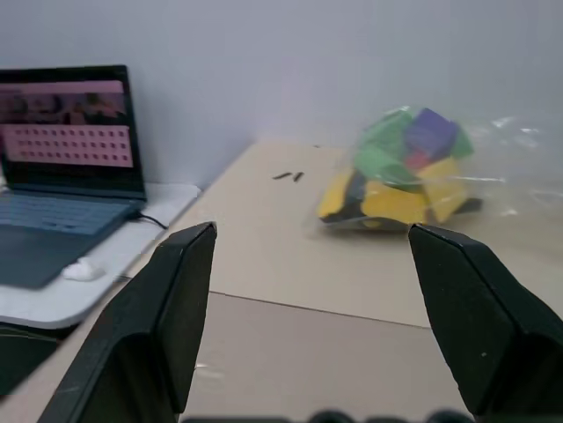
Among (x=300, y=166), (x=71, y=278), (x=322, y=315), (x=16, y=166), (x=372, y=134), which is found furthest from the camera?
(x=16, y=166)

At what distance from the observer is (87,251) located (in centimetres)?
50.3

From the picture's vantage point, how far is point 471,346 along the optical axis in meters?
0.072

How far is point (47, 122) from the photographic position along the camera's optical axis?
629 millimetres

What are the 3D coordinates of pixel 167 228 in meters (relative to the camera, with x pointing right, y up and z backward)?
(-0.183, -0.025, -0.553)

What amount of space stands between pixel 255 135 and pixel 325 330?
429 millimetres

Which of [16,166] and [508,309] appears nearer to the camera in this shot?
[508,309]

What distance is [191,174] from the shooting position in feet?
2.243

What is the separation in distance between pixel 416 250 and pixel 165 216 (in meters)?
0.541

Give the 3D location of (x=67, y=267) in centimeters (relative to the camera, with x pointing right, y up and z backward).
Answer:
(-29.4, -7.5, -47.1)

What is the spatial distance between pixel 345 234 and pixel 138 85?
485 mm

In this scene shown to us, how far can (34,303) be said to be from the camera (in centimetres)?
42.1

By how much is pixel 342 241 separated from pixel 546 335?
30.9 centimetres

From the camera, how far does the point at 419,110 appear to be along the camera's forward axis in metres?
0.414

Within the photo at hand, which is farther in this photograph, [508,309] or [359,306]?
[359,306]

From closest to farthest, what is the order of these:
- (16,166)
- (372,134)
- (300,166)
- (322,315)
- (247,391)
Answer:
(247,391) → (322,315) → (372,134) → (300,166) → (16,166)

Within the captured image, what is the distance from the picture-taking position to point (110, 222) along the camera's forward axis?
1.829 feet

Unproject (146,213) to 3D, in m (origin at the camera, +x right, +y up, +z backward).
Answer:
(-0.234, -0.001, -0.599)

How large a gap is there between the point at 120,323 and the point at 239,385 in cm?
18.9

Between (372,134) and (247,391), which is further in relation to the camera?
(372,134)

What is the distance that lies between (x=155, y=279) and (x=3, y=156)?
802 millimetres

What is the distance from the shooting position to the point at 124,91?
22.80 inches

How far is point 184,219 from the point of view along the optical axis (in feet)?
1.353
